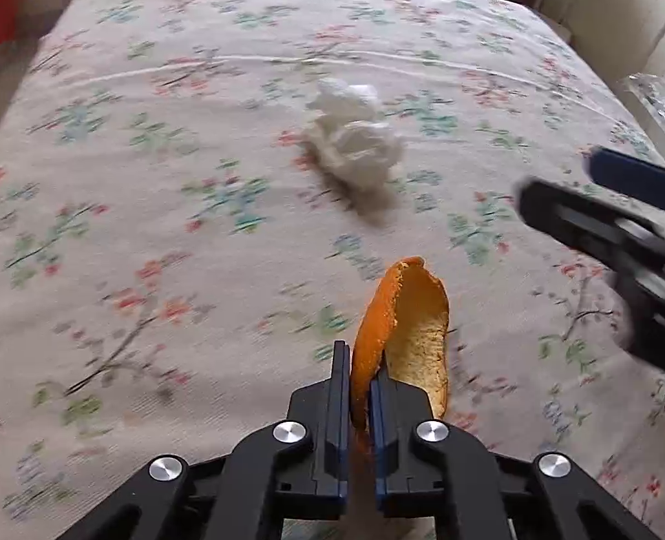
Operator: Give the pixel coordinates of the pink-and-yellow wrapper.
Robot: This image doesn't seem to have a pink-and-yellow wrapper in it.
Operator: Estimate, in the real 3D scene, the distance from the point at (500, 35) to the orange peel @ (406, 330). I need it in millimeters.
Robot: 321 mm
Operator: Find the crumpled tissue and give the pixel.
Robot: (354, 135)
Operator: If I'm looking through this camera, how far away is the point at (402, 170), in millimeters?
Robot: 190 mm
Operator: In this photo, does the point at (405, 320) lie less than 60 mm from the point the shot was taken from? Write 1 for yes and 0 for no.
Robot: 0
